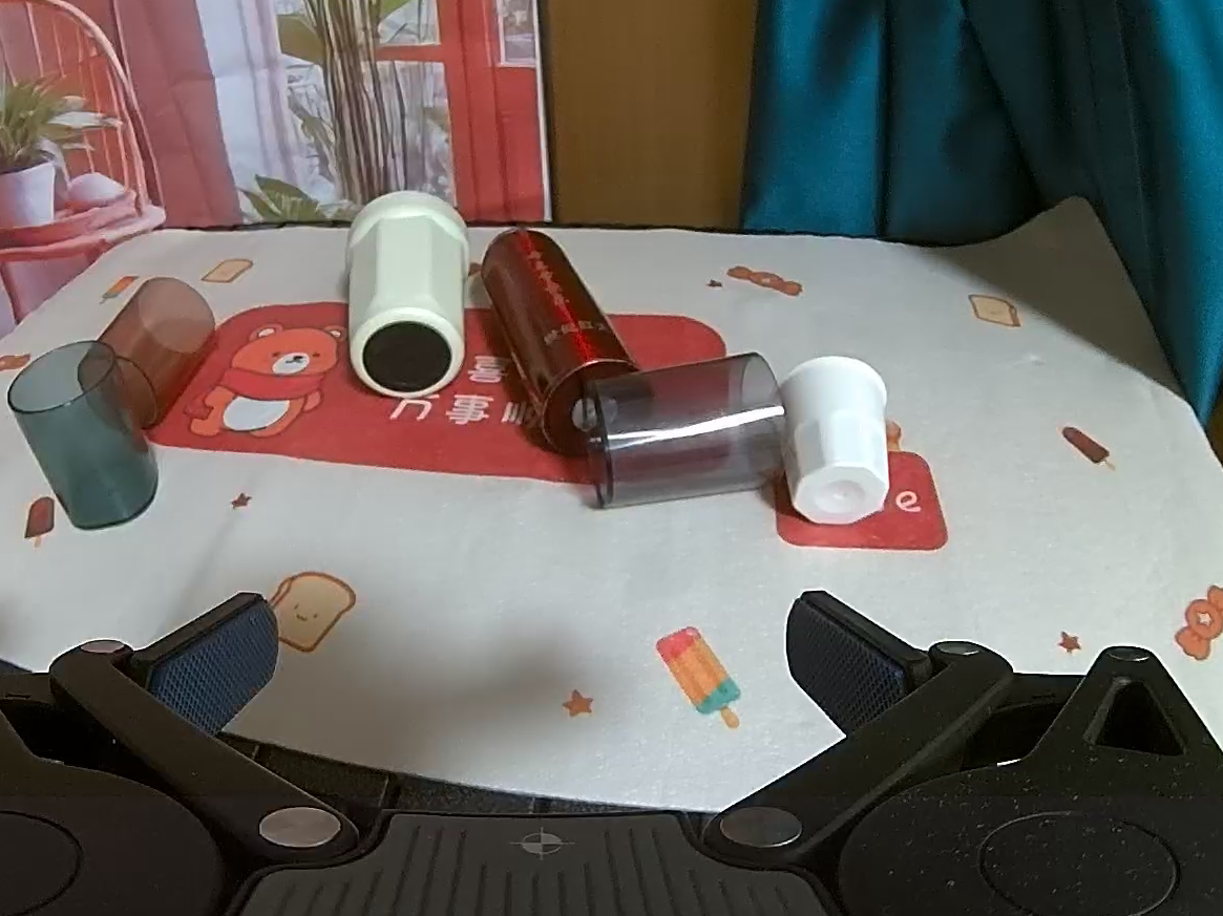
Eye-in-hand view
Q1. Between the large white cup at 401,299 and the small white cup at 835,451, which one is actually smaller? Return JSON.
A1. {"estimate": "small white cup"}

Q2. Find the dark red cylinder in the image. Is the small white cup at 835,451 to the right or left of it? Return JSON.
A2. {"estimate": "right"}

Q3. which way must the large white cup at 401,299 travel sideways to end up centred in the photo? Return JSON.
A3. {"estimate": "right"}

Q4. Image question: is the large white cup at 401,299 up or down from the small white cup at 835,451? Return JSON.
A4. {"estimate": "up"}

